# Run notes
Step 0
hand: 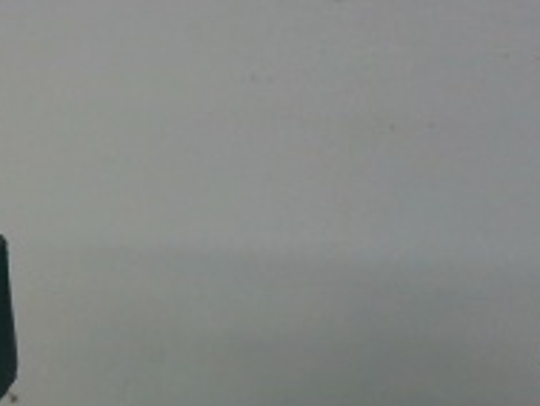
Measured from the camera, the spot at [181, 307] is seventeen centimetres away.
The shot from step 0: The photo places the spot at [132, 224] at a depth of nineteen centimetres.
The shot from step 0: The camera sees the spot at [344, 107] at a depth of twenty-one centimetres.
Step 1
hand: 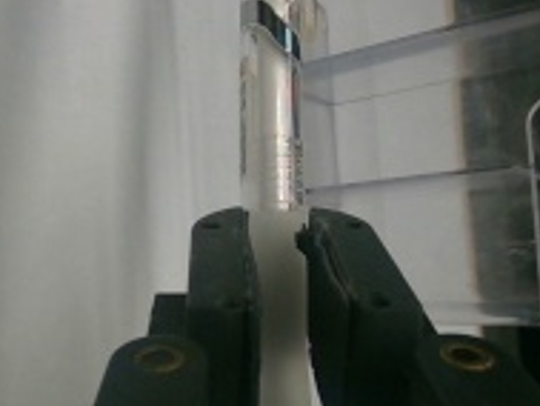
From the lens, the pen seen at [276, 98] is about ten centimetres away.
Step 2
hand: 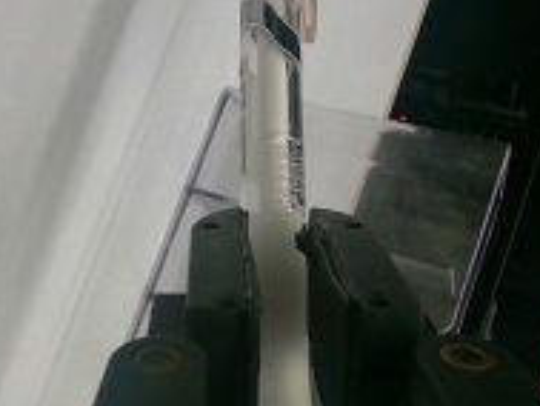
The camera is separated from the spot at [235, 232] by nine centimetres.
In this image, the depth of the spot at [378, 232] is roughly twenty centimetres.
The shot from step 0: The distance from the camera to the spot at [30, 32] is twenty-five centimetres.
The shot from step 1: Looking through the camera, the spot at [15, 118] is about fourteen centimetres away.
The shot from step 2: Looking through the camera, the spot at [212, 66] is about twenty-two centimetres away.
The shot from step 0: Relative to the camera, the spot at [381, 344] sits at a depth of sixteen centimetres.
